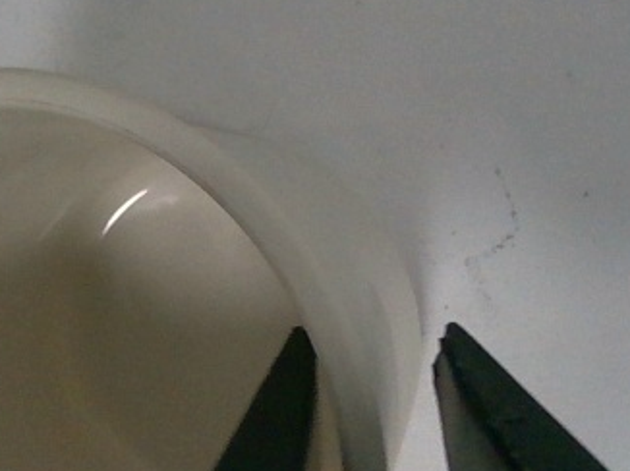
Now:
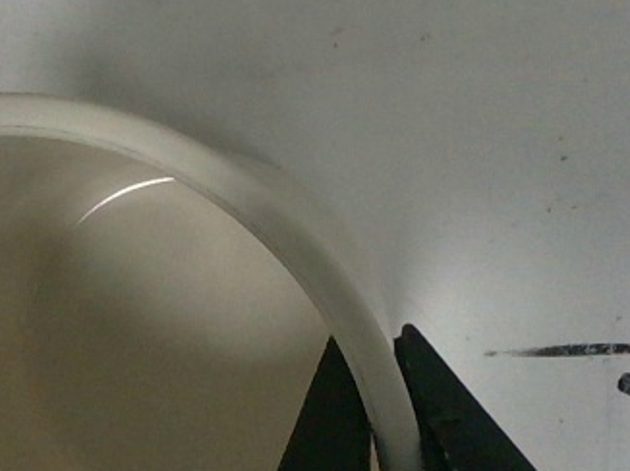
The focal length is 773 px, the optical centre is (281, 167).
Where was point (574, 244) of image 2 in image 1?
[150, 267]
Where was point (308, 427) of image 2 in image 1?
on the gripper
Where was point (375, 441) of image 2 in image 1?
on the gripper
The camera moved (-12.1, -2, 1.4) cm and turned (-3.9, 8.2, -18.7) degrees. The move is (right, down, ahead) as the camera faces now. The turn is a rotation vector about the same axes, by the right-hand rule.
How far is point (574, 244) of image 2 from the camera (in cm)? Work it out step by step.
In image 1: (150, 267)
Lens distortion: small
With the camera's turn undone = (150, 267) rotated by (3.9, -8.2, 18.7) degrees = (18, 150)
Parallax in x = 18 − 574 = -556 px
Pixels from centre = 18 − 281 = -263 px
Depth = (focal length × move right − pixels from centre × move ahead) ÷ parallax = (773 × (-12.1) − (-263) × 1.4) ÷ (-556) = (-9353.3 − (-368.2)) ÷ (-556) = -8985.1 ÷ (-556) = 16.2 cm
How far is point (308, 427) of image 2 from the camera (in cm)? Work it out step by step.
In image 1: it moves with the camera, so can't triangulate
Depth ≈ 7.8 cm
